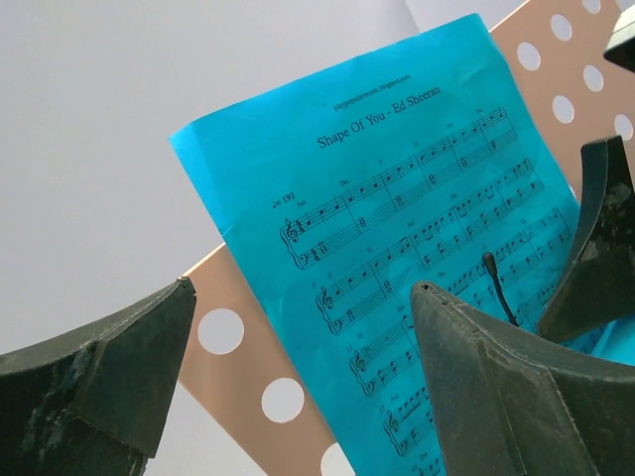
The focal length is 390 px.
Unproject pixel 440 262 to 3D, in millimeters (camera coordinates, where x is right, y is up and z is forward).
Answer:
(67, -11, 216)

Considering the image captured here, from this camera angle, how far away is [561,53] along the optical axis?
269mm

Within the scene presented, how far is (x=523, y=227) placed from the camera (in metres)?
0.238

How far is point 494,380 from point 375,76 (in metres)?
0.173

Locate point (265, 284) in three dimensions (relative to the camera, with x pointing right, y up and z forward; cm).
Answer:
(-2.5, -1.9, 18.1)

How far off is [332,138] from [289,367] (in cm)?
11.5

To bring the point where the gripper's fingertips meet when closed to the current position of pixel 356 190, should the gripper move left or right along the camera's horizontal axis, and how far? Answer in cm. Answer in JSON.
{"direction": "right", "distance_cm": 2.5}

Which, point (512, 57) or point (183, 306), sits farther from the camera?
point (512, 57)

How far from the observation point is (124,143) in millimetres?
488

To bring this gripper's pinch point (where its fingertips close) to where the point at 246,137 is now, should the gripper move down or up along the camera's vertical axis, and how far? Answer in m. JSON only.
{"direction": "up", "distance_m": 0.068}

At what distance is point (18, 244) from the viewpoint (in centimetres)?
42.3

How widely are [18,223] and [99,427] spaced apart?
17.66 inches

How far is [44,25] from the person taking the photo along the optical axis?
0.460m

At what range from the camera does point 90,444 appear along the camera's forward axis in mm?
83

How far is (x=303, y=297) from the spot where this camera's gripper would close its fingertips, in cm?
3.9

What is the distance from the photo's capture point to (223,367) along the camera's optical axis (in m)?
0.173

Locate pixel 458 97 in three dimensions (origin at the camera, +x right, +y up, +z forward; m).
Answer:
(0.082, 0.086, 0.228)

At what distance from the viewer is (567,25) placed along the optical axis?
0.275m

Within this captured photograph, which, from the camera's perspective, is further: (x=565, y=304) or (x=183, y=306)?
(x=565, y=304)

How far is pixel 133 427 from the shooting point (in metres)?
0.101

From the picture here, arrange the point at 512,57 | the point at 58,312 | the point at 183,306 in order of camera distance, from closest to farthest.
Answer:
the point at 183,306 < the point at 512,57 < the point at 58,312

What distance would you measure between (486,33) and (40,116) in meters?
0.478

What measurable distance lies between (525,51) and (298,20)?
1.605 feet

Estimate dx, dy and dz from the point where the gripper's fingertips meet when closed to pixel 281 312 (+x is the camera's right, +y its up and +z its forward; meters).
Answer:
(-0.012, -0.014, 0.034)

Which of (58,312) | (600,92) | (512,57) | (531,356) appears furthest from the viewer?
(58,312)

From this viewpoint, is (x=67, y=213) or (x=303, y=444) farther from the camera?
(x=67, y=213)

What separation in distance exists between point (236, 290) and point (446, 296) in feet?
0.315
